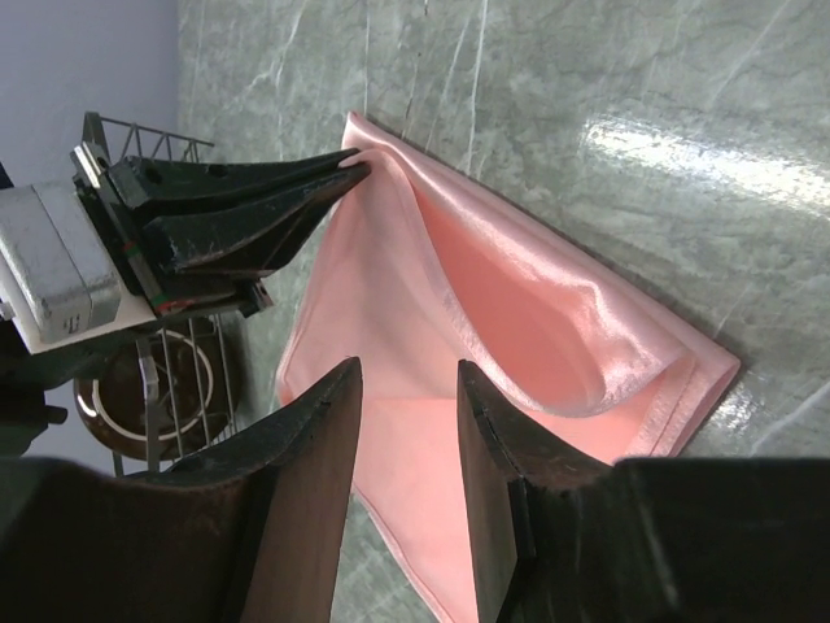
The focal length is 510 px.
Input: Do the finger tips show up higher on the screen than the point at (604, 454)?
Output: Yes.
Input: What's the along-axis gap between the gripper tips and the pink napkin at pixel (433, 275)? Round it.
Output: For the fingertips to be even with the pink napkin at pixel (433, 275), the arm must advance 4 inches.
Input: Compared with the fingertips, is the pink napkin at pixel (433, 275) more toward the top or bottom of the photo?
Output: The pink napkin at pixel (433, 275) is nearer the top of the photo than the fingertips.
